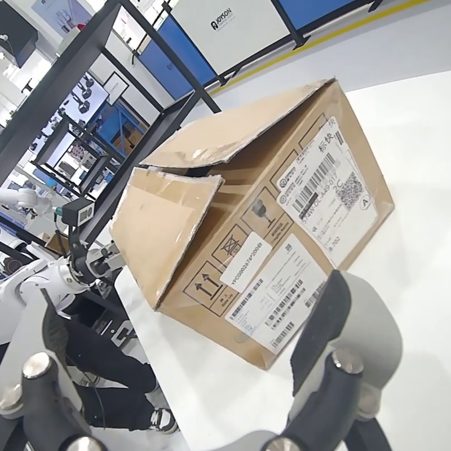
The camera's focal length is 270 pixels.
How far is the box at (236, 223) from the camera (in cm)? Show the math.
Physical size ≈ 23.2 cm
Edges: (166, 313), (342, 91)
Size in the image = sqrt((342 - 166)^2 + (313 - 91)^2) = 283 px
Distance = focal length * physical size / size in the image = 270 * 23.2 / 283 = 22.1 cm
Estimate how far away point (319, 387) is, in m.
0.069
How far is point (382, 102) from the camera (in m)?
0.368
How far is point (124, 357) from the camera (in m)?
1.076
